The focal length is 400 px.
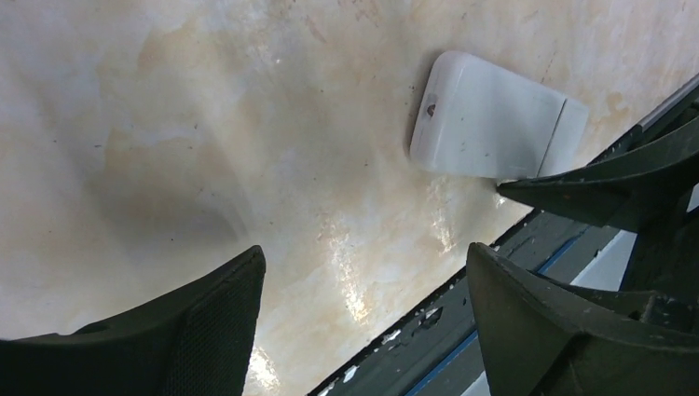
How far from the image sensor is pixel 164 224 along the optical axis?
138mm

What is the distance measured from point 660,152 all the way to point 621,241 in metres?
0.31

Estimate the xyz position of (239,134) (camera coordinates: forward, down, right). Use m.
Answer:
(0.141, -0.022, -0.038)

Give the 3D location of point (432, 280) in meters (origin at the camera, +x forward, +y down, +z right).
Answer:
(0.245, 0.051, 0.051)

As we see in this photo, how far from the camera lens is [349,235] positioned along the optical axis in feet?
0.62

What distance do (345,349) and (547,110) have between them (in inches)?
6.86

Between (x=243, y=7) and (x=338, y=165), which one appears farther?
(x=338, y=165)

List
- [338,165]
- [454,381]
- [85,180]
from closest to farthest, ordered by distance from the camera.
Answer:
1. [85,180]
2. [338,165]
3. [454,381]

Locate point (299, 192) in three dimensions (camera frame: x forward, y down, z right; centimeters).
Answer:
(16.5, -0.2, -2.0)

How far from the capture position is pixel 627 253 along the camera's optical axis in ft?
1.47

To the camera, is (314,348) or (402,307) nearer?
(314,348)

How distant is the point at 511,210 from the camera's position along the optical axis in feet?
0.88

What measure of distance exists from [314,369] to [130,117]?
0.497 ft

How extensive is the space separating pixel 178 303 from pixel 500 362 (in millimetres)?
85

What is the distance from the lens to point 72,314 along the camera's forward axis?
131 millimetres

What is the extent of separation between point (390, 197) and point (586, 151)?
20.2cm

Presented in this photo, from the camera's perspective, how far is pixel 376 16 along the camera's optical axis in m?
0.16

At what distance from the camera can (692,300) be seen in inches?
5.04

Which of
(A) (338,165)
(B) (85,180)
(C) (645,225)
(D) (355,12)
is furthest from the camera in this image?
(C) (645,225)

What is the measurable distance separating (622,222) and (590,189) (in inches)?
1.41

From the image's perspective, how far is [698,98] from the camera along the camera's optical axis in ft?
1.28

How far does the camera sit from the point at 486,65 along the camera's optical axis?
18.3 cm

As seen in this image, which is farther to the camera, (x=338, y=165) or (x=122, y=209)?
(x=338, y=165)
